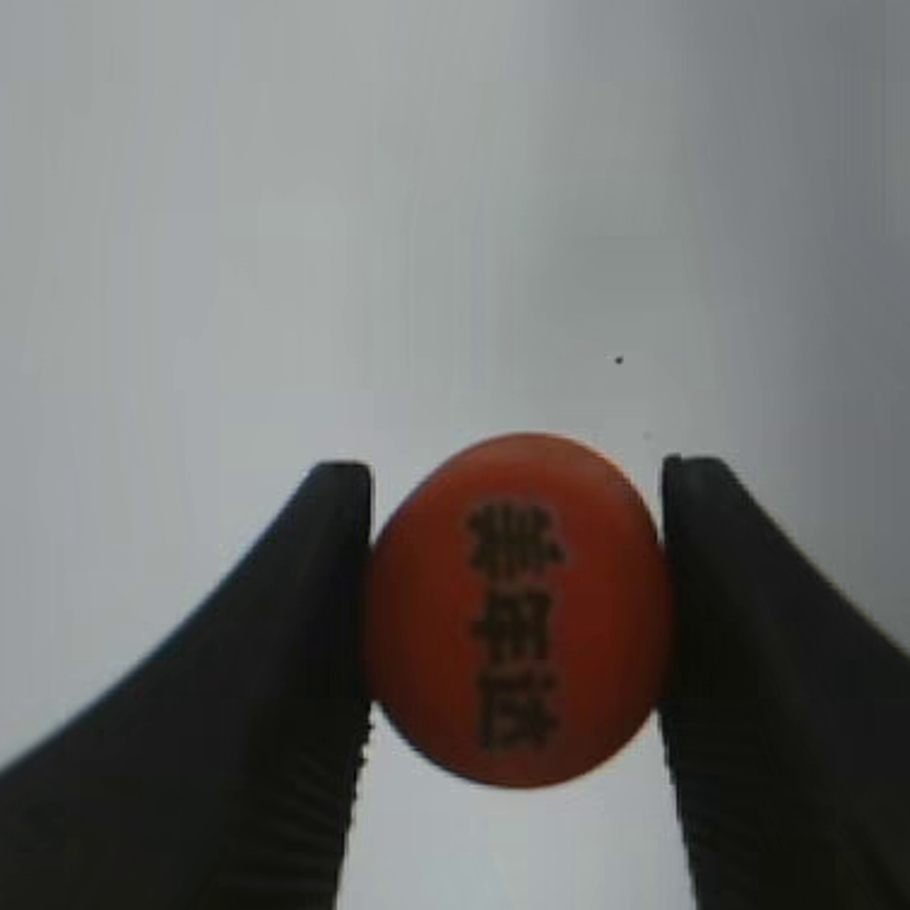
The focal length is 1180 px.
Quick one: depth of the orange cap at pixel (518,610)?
98 mm
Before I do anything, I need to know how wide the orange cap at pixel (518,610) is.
26 mm
